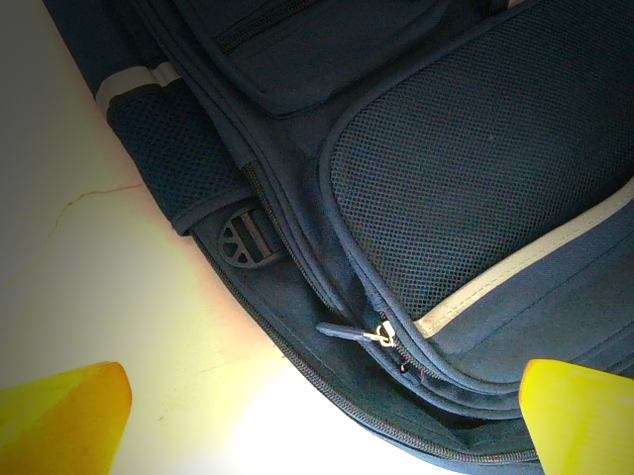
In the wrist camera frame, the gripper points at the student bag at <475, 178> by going up.
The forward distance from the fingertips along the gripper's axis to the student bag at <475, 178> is 10.7 centimetres.
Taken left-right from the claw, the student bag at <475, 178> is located 7.2 centimetres to the right.
